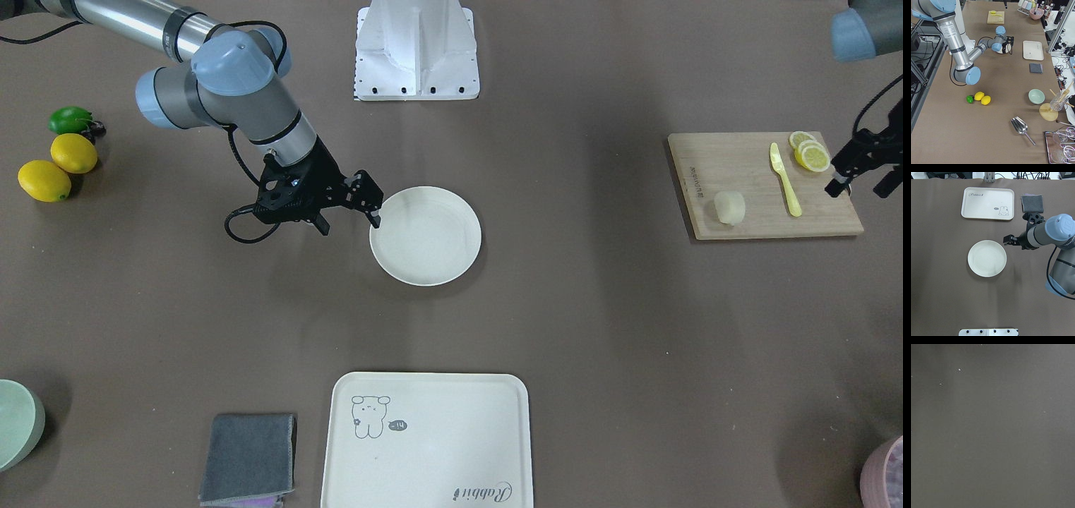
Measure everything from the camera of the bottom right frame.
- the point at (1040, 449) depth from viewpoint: 40.1 cm.
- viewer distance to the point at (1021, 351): 45.2 cm.
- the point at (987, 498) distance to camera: 36.5 cm.
